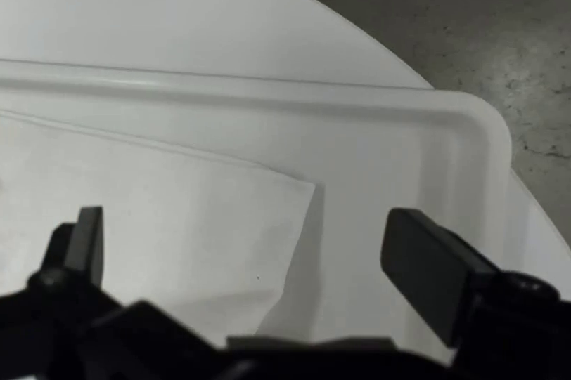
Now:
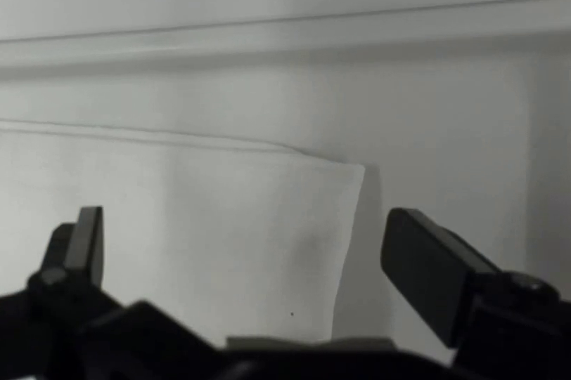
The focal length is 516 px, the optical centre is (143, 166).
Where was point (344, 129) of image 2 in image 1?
[304, 158]
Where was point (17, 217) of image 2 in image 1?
[62, 194]
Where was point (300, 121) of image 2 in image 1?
[275, 149]
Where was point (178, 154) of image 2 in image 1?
[188, 161]
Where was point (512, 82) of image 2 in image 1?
[413, 141]
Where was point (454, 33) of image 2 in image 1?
[379, 104]
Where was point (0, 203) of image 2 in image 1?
[51, 182]
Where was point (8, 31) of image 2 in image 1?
[73, 58]
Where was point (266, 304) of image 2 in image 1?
[238, 274]
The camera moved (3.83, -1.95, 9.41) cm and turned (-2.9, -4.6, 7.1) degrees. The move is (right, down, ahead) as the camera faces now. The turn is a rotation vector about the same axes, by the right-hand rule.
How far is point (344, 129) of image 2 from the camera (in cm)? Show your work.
In image 1: (304, 158)
Lens distortion: small
Corrected for the turn = (304, 158) rotated by (2.9, 4.6, -7.1) degrees = (347, 108)
Shift in y = 108 - 129 = -21 px
Pixels from centre = 108 - 166 = -58 px
Depth = (focal length · move down - pixels from centre · move ahead) / shift = (516 · (-1.95) - (-58) · 9.41) / (-21) = (-1006.2 - (-545.78)) / (-21) = -460.42 / (-21) = 21.9 cm
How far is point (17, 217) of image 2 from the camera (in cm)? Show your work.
In image 1: (62, 194)
Lens distortion: small
Corrected for the turn = (62, 194) rotated by (2.9, 4.6, -7.1) degrees = (106, 175)
Shift in x = 106 - 17 = 89 px
Pixels from centre = 106 - 143 = -37 px
Depth = (focal length · move right - pixels from centre · move ahead) / shift = (516 · 3.83 - (-37) · 9.41) / 89 = (1976.28 - (-348.17)) / 89 = 2324.45 / 89 = 26.1 cm
